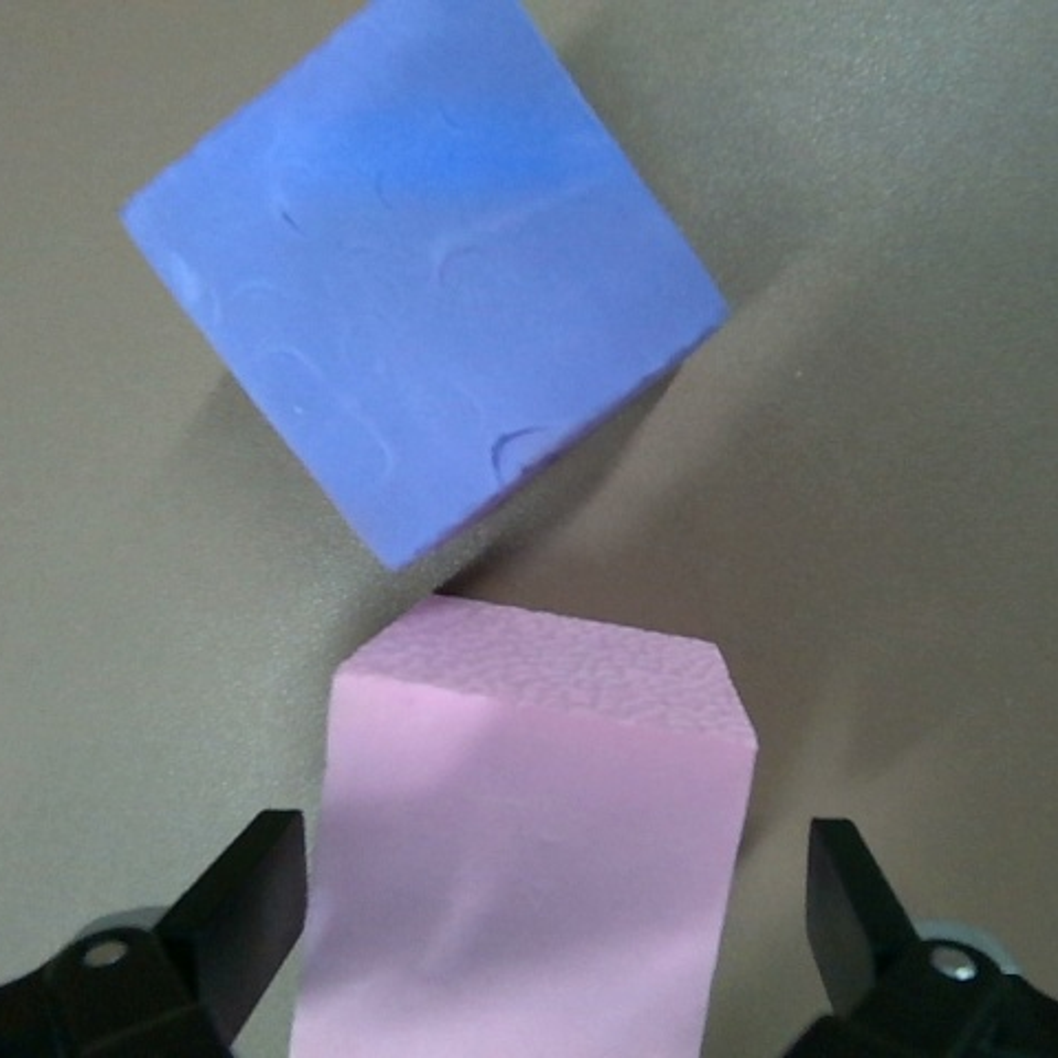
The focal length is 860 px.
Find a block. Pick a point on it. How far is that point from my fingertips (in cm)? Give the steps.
Where the fingertips would meet: pixel (557, 861), depth ≈ 16.4 cm
Block: pixel (424, 258), depth ≈ 10.8 cm
Forward = object depth - fingertip depth = 10.8 - 16.4 = -5.6 cm
Right of the fingertips ≈ -1.3 cm
Down from the fingertips ≈ -9.8 cm
Distance = √(forward² + right² + down²) = √((-5.6)² + (-1.3)² + (-9.8)²) = 11.4 cm
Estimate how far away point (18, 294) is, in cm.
16.8
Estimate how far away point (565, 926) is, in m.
0.119
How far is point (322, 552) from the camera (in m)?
0.174
